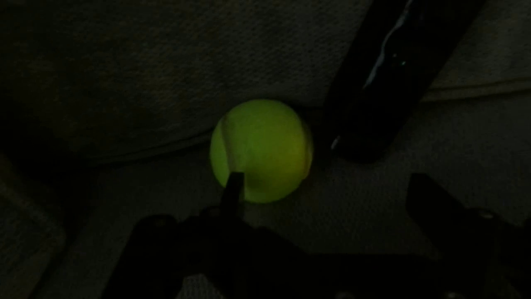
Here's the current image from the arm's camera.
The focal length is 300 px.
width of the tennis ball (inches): 2.3
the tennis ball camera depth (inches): 6.3
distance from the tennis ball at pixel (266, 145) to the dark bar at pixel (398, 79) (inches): 3.0
